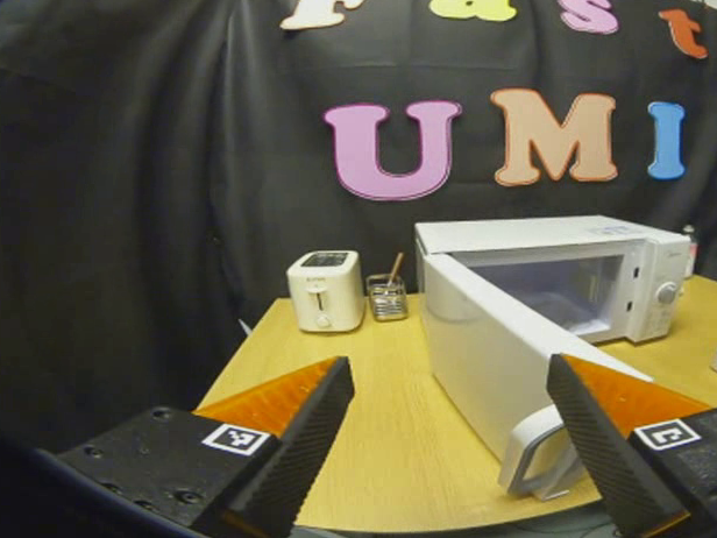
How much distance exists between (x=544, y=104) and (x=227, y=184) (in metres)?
0.790

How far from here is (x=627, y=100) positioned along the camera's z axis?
661mm

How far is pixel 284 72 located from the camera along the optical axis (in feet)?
2.446

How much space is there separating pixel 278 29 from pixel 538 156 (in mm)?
730

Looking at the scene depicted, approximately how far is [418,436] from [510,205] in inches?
24.70

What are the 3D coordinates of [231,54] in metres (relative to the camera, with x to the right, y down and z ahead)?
(-0.356, -0.573, 0.741)

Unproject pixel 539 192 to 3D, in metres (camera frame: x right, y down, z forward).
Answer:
(0.420, -0.200, 0.775)

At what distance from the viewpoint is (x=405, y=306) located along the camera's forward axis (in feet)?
2.536

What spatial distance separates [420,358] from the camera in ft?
1.954

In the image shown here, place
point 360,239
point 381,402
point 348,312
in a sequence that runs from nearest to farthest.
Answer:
point 381,402 → point 348,312 → point 360,239

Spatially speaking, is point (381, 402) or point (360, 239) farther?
point (360, 239)

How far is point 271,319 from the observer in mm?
800

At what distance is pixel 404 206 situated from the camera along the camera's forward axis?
2.704 feet

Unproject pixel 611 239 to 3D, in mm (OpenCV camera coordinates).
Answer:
(368, -41, 451)

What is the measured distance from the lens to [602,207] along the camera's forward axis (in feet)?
2.518

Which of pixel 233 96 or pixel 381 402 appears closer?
pixel 381 402

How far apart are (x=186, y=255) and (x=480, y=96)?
792 mm

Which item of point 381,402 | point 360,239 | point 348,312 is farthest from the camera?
point 360,239

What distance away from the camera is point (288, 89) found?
75.9cm

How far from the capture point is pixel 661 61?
59.7cm

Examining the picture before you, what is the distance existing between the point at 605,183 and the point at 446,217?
426 mm

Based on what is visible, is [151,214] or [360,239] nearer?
[151,214]

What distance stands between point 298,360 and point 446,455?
32.9cm
